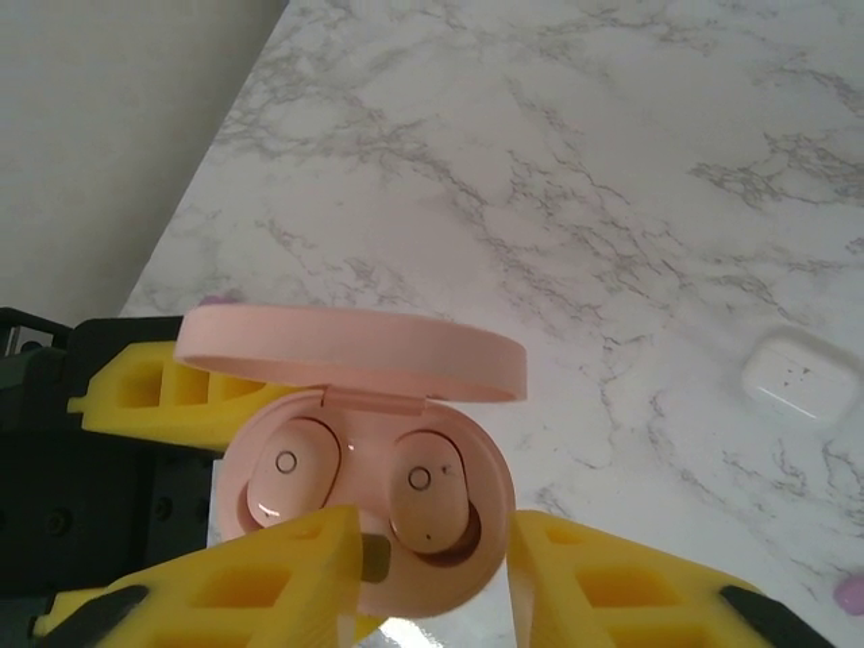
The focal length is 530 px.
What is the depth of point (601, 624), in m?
0.06
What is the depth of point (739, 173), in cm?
39.3
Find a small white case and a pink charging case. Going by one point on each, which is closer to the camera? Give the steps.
Small white case: pixel (799, 380), depth ≈ 33.3 cm
Pink charging case: pixel (366, 357), depth ≈ 7.2 cm
Depths: 7.2 < 33.3
Closer: pink charging case
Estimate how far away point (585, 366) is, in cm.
39.9
